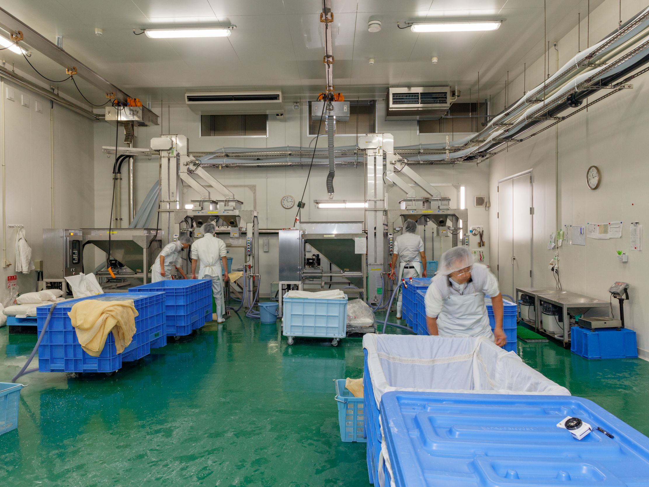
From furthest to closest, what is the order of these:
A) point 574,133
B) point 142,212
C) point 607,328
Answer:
point 142,212 → point 574,133 → point 607,328

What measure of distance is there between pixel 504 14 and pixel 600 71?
2.01 m

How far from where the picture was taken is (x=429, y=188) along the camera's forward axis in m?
7.55

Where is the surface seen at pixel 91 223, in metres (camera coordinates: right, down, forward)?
(-5.58, -0.48, 8.90)

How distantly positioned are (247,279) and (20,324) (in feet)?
11.7

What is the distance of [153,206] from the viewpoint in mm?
8514

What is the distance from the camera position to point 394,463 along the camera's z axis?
1101 millimetres

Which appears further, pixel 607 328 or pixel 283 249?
pixel 283 249

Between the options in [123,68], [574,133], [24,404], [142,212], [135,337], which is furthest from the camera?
[142,212]

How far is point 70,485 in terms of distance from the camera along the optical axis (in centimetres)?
216

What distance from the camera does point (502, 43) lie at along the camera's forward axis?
6193 mm

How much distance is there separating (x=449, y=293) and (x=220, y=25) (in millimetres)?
5099

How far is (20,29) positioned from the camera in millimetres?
4857

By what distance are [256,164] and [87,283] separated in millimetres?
4140

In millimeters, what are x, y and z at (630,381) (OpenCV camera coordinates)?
(3028, 1367, 3853)

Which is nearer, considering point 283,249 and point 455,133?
point 283,249

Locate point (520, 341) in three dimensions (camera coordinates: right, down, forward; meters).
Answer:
(2.70, 1.36, 5.34)

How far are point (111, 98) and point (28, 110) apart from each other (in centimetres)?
146

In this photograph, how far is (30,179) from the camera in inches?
276

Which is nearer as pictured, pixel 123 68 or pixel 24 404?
pixel 24 404

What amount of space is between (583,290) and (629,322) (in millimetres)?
835

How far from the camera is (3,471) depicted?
2284mm

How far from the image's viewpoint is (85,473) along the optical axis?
7.45 ft
